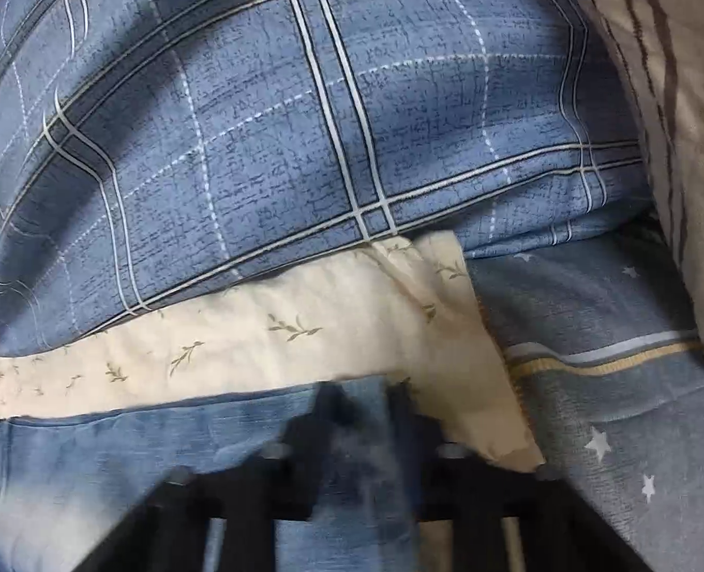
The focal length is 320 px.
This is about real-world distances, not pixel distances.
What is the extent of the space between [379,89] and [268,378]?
146 mm

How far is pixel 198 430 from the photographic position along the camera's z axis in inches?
4.76

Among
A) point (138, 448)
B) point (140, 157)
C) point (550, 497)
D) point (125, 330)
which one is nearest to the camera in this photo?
point (550, 497)

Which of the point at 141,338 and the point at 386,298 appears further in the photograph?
the point at 141,338

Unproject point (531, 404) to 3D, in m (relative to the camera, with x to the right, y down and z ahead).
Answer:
(0.081, 0.052, 0.120)

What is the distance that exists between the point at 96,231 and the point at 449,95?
0.757 feet

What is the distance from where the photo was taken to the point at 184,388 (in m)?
0.137

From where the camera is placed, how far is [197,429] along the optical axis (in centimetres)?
12.1

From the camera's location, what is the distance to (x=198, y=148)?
14.6cm

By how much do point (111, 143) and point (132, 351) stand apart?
5.13 inches

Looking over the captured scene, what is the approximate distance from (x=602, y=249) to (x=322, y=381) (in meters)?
0.219

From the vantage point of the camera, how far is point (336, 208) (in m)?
0.157

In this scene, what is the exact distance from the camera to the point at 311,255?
0.160 meters

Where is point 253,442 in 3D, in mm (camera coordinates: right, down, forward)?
(-40, 63, 112)

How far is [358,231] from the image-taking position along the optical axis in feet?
0.526

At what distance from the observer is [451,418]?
105mm

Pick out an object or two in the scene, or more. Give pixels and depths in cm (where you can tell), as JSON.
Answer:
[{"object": "quilt", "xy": [276, 334], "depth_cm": 13.9}, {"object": "jeans", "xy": [95, 458]}, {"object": "beige striped pillow", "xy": [690, 122]}, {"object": "star-print sheet", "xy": [613, 407], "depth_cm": 10.5}]

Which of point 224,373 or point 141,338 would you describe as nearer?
point 224,373
